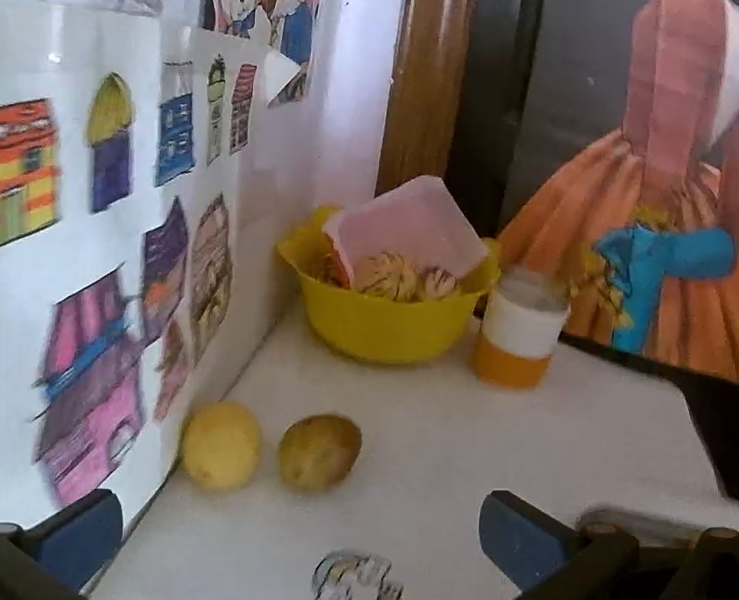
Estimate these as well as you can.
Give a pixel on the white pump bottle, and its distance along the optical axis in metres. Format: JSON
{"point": null, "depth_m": null}
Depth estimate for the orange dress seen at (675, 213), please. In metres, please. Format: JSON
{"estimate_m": 0.779}
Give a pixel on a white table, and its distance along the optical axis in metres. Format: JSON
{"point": [561, 440], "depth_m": 0.485}
